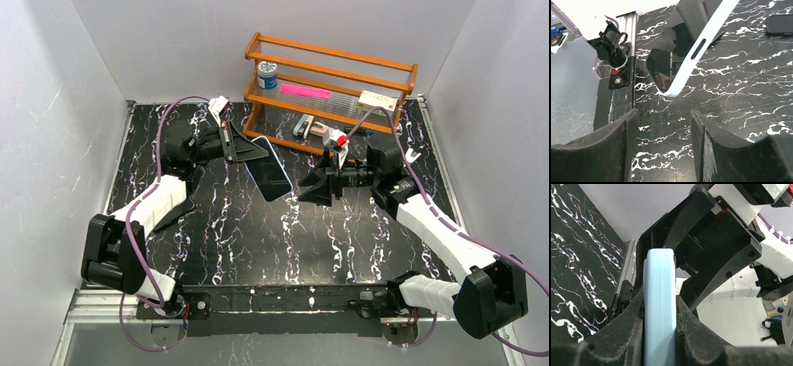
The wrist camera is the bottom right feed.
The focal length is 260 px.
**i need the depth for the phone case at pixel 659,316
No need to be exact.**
About 10 centimeters from the camera.

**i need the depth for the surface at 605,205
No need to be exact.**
About 75 centimeters from the camera.

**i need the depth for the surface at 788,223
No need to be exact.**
About 80 centimeters from the camera.

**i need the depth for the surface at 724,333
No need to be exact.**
About 281 centimeters from the camera.

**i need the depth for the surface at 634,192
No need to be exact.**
About 74 centimeters from the camera.

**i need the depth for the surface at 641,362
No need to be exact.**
About 9 centimeters from the camera.

